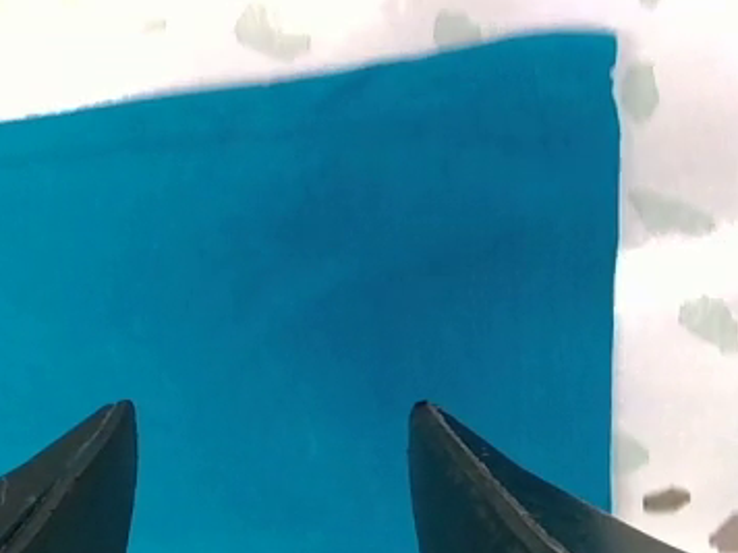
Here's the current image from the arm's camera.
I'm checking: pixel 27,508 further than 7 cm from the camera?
Yes.
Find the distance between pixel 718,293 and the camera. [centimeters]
The camera is 18.3 cm from pixel 718,293.
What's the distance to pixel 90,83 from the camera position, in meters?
About 0.180 m from the camera.
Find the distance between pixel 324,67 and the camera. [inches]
6.9 in from the camera.
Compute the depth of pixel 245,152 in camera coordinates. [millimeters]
About 182 mm from the camera.
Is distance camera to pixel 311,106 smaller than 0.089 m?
No.
